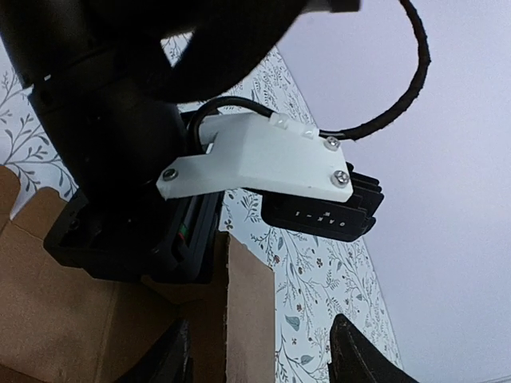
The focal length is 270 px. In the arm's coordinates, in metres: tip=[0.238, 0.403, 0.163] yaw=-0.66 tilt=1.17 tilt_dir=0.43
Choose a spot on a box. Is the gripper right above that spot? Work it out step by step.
Box: at (73, 327)
Going straight down, the gripper lands at: (126, 323)
Gap right in the image ≈ -0.041 m
Gap up in the image ≈ -0.010 m
Image right, in the arm's axes = (cos(yaw), sin(yaw)) = (cos(-0.66), sin(-0.66)) = (0.790, -0.613)
Image up, in the arm's axes = (-sin(yaw), cos(yaw)) = (0.613, 0.790)
Move = gap right × image right + gap up × image up = -0.041 × (0.790, -0.613) + (-0.010) × (0.613, 0.790) = (-0.039, 0.017) m
New position = tip + move = (0.238, 0.403) + (-0.039, 0.017) = (0.199, 0.420) m
Length of the move = √((-0.039)² + 0.017²) = 0.043 m
Lined up (within 0.02 m)? 0.043 ≥ 0.02, so no
